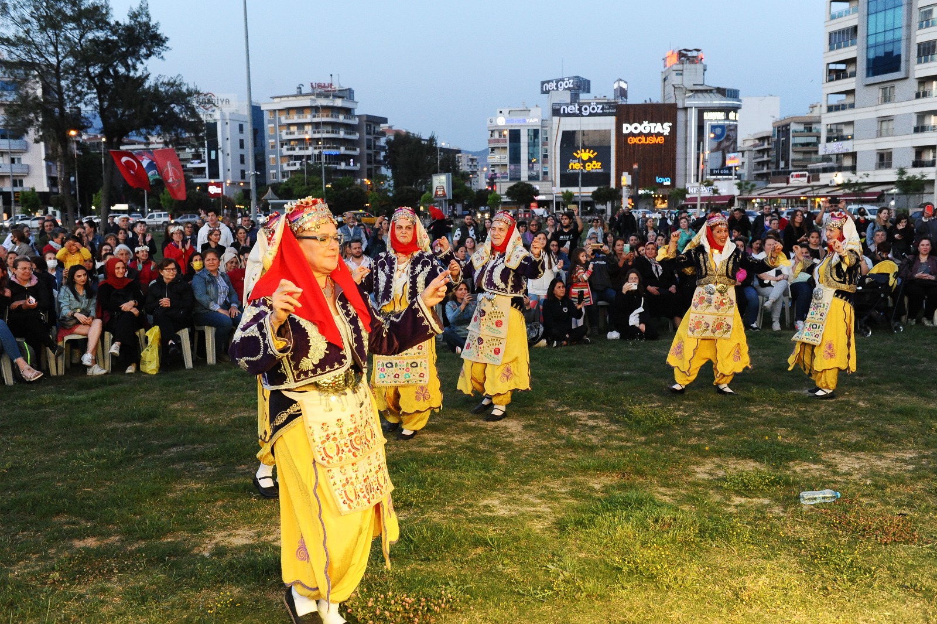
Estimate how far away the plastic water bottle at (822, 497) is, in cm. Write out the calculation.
Edges: (799, 498), (840, 494)
Physical size ≈ 28.5 cm
Apparent size = √((840 − 799)² + (498 − 494)²) = 41 px
Focal length ≈ 780 px
Depth = focal length × physical size / apparent size = 780 × 28.5 / 41 = 542.2 cm
